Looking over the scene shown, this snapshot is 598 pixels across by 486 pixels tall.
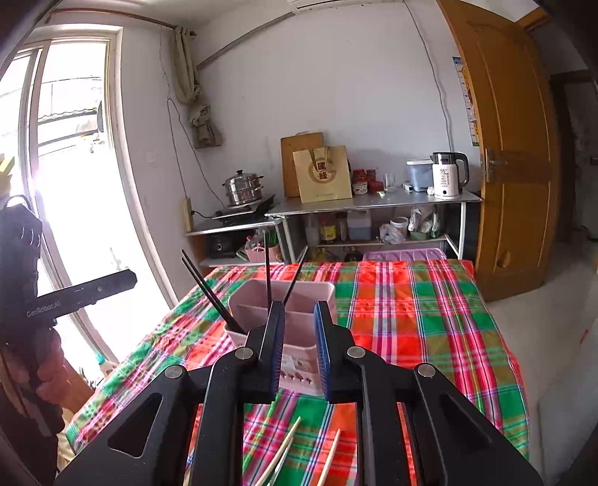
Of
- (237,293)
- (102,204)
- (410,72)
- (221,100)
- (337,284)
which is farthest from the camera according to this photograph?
(221,100)

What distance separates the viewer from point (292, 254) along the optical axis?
54.24 inches

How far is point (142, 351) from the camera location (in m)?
0.411

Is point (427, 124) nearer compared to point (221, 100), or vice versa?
point (427, 124)

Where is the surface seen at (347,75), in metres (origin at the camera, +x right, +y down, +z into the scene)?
(0.341, -1.182, 1.194)

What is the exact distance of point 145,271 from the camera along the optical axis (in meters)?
1.328

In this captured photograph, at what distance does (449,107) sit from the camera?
106.7cm

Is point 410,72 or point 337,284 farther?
point 410,72

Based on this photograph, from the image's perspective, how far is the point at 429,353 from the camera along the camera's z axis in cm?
29.9

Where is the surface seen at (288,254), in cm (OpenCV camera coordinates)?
(-5.3, 2.1, 137.2)

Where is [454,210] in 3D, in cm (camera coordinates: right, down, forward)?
(100.1, -25.9, 120.4)

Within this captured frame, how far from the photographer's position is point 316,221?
61.15 inches

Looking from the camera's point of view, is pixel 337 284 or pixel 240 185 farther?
pixel 240 185

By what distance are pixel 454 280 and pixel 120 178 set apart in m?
1.653

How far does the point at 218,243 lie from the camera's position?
1607 mm

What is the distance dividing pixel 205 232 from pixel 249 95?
108.0cm

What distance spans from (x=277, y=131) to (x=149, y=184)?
957 mm

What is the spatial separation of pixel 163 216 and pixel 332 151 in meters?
1.128

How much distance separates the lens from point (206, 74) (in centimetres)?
137.9

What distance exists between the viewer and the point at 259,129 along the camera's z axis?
1.527 metres

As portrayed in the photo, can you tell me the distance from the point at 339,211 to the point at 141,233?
132.8cm

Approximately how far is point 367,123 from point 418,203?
693 mm

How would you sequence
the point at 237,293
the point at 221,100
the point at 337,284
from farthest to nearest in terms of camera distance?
the point at 221,100 > the point at 337,284 > the point at 237,293
